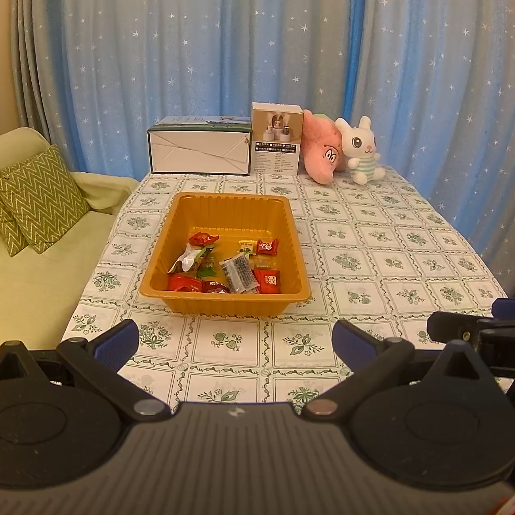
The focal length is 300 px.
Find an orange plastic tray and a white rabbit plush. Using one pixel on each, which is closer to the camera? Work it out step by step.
Orange plastic tray: pixel (231, 217), depth ≈ 57.2 cm
White rabbit plush: pixel (359, 140), depth ≈ 71.4 cm
Comparison: 57.2 < 71.4
Closer: orange plastic tray
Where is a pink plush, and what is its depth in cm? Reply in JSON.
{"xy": [321, 142], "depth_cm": 75.9}
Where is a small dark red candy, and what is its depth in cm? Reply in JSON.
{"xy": [266, 277], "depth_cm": 44.0}
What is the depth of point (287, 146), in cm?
75.7
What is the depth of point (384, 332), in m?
0.384
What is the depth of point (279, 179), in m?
0.775
